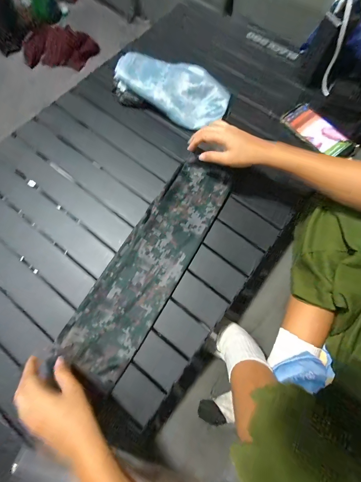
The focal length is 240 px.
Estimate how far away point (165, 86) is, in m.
0.511
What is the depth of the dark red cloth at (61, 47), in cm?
126.8
